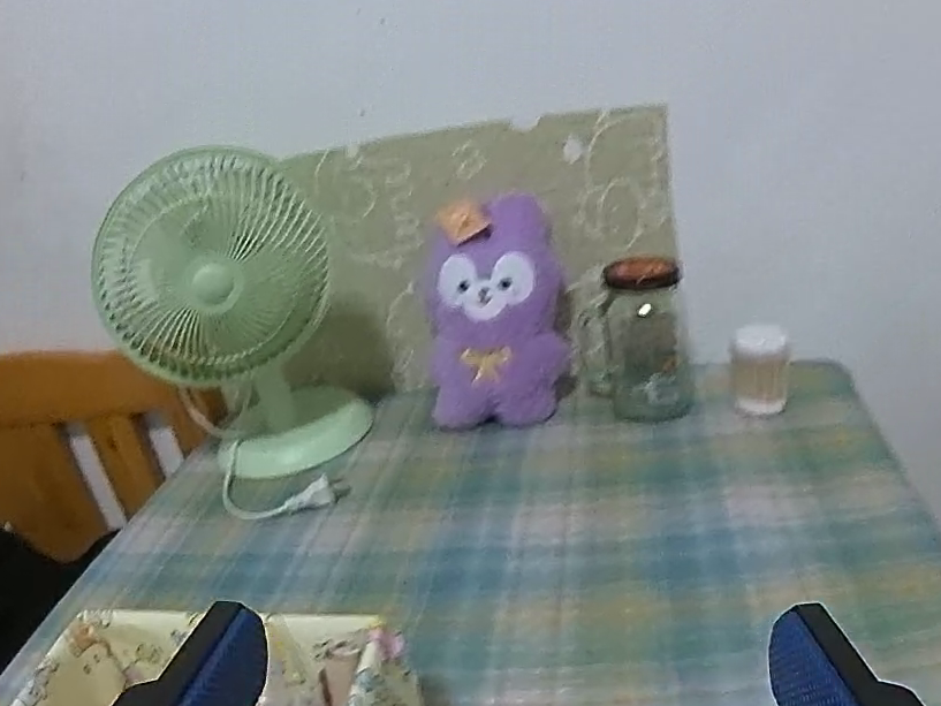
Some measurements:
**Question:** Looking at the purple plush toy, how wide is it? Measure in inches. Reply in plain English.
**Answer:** Maybe 4.8 in.

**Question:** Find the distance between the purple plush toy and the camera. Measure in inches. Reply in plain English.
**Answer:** Around 25.9 in.

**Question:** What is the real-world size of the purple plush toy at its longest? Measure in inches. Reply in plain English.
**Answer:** Best guess, 8.5 in.

